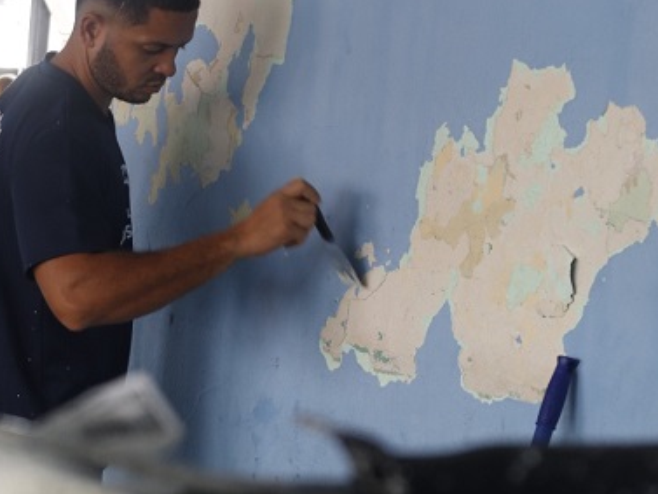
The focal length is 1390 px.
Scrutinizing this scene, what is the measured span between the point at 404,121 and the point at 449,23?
0.60ft

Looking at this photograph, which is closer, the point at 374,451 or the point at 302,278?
the point at 374,451

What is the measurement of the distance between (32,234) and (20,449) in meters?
1.64

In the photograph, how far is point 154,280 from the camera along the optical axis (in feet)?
7.73

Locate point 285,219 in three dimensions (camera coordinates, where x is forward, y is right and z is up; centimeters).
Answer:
(240, -8, 5)

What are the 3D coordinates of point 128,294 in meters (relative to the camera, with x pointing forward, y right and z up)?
(2.33, -0.34, -0.08)

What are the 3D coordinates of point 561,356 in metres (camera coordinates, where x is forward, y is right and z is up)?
(2.09, 0.35, -0.16)

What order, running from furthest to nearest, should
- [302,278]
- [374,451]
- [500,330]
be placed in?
1. [302,278]
2. [500,330]
3. [374,451]

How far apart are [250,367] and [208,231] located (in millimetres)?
308

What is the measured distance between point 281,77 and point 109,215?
1.46 feet

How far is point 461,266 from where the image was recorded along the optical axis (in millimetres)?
2260

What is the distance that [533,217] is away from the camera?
215 centimetres

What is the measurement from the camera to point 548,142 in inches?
84.2

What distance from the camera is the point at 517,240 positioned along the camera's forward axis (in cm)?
217

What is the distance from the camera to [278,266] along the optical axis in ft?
8.68

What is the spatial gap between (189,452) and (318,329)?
0.52 m

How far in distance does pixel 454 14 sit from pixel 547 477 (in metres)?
1.66

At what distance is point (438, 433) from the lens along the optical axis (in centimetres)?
229

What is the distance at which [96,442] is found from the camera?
783 millimetres

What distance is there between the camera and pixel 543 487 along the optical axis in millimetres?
743

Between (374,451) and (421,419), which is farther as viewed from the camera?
(421,419)

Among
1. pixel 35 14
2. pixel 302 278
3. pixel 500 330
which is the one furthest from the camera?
pixel 35 14
